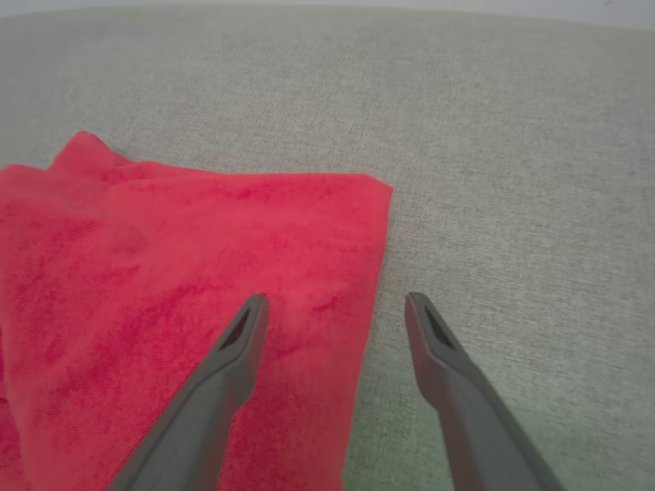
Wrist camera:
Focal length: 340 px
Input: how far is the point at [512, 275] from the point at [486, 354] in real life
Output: Close to 3.9 centimeters.
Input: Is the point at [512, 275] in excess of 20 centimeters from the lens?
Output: no
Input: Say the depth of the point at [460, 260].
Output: The camera is 15.7 centimeters from the point at [460, 260].
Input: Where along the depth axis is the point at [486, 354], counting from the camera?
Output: 13.9 centimeters from the camera.
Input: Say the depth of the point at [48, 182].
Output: The depth is 16.1 centimeters.
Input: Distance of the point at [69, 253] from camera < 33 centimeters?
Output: yes
